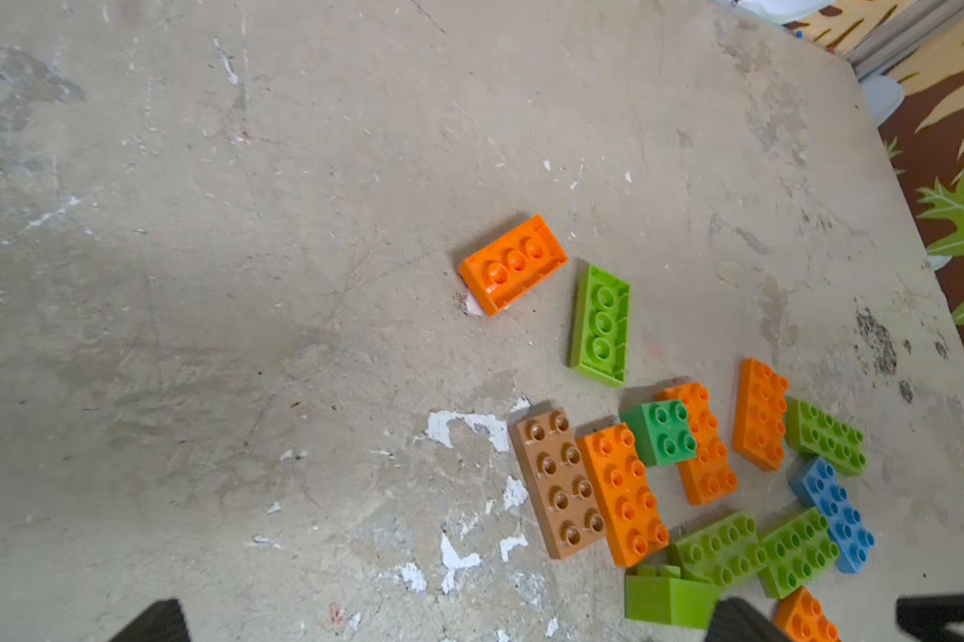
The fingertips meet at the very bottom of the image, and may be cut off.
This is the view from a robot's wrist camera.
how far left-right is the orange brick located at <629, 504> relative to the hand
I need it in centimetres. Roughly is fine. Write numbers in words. Nine centimetres right
